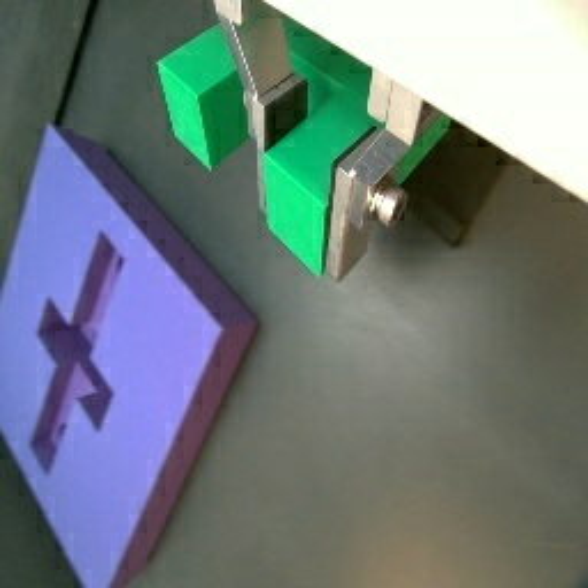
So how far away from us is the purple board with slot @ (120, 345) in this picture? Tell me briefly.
Depth: 28.8 centimeters.

